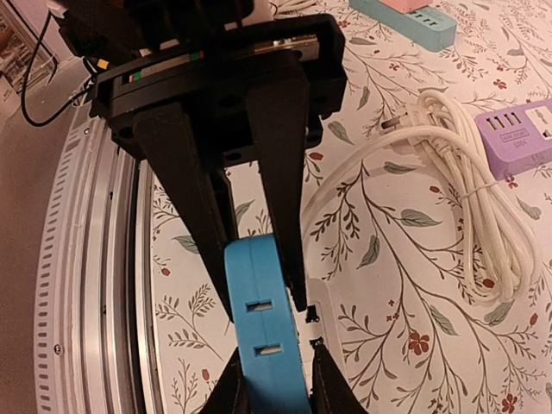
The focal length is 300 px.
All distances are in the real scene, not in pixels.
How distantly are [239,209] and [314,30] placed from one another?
0.16m

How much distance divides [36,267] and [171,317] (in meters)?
0.20

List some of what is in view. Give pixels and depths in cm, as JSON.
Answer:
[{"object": "white power strip", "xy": [326, 321], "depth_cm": 18.3}, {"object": "blue plug", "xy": [263, 336], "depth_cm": 7.5}]

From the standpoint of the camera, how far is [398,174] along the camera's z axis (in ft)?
0.72

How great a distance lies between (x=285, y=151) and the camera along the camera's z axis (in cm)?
9.0

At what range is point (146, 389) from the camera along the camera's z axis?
193 mm

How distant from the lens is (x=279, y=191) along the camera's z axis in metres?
0.09

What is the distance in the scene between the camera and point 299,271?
95 millimetres

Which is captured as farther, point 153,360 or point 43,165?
point 43,165

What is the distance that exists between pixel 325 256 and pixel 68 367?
0.26 m

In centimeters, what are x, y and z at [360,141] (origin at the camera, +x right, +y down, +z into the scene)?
(7.0, -5.4, 23.9)

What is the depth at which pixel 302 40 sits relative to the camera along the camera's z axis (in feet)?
0.31

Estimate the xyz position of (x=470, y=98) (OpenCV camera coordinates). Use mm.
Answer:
(192, -106, 236)

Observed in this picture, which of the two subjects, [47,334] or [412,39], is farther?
[412,39]

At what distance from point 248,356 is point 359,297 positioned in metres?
0.13

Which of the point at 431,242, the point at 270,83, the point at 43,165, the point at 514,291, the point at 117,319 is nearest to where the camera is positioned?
the point at 270,83

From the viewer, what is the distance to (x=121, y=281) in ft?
0.77

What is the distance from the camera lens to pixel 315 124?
126 millimetres
